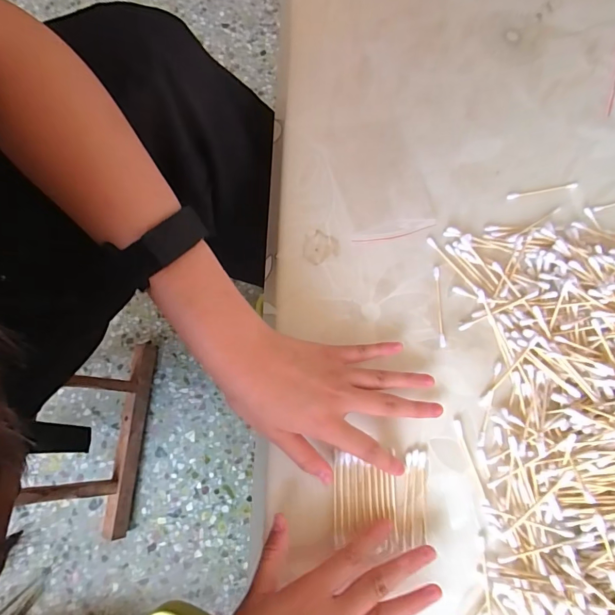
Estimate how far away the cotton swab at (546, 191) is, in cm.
37.4
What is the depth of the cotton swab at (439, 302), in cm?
34.4
